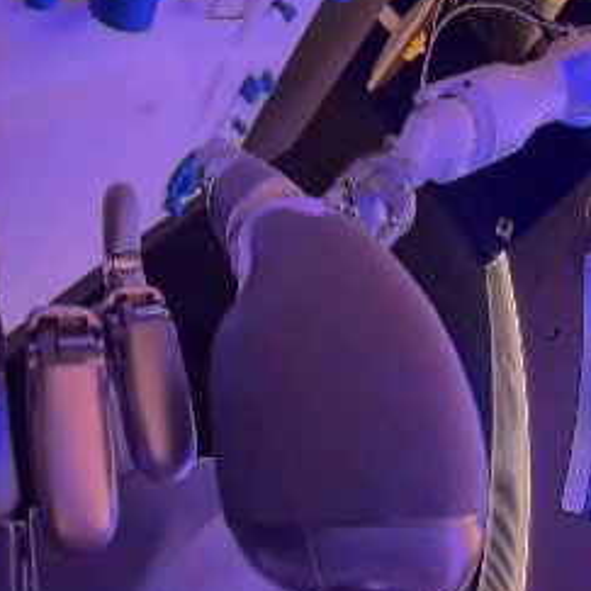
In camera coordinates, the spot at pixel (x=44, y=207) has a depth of 0.18 meters.
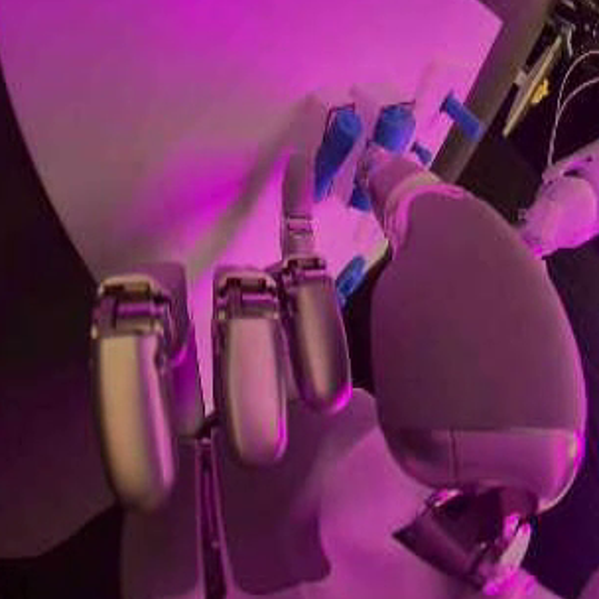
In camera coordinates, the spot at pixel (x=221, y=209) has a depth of 0.13 meters.
